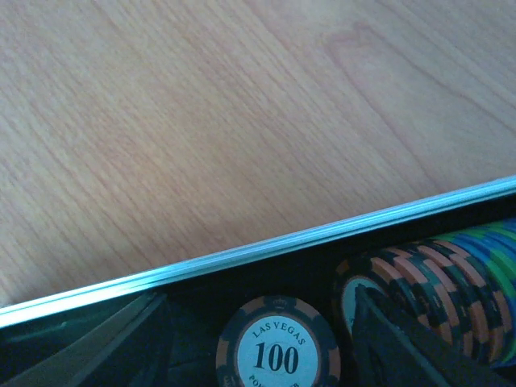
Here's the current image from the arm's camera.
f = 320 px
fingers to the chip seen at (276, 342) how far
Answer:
0.5 inches
